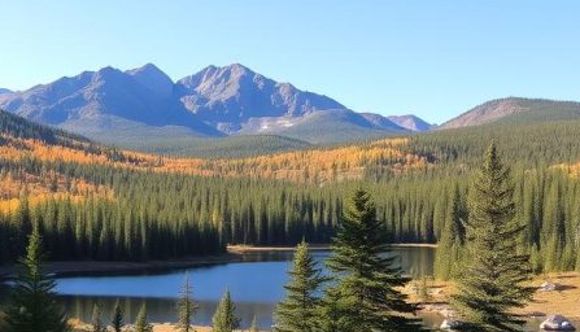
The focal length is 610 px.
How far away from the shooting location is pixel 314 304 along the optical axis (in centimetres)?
2893

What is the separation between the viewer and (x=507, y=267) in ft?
87.8

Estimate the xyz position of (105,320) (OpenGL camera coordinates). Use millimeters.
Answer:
(-22175, -18640, -70029)

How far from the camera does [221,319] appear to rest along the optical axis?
147 feet

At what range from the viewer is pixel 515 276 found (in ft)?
88.4

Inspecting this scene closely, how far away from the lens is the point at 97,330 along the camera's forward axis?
3664 centimetres

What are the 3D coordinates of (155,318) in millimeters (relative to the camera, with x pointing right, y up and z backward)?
(-17234, -19380, -75151)

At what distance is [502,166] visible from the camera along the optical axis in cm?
2903

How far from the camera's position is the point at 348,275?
965 inches

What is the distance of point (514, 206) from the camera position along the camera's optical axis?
1065 inches

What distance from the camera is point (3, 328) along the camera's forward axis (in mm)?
15729
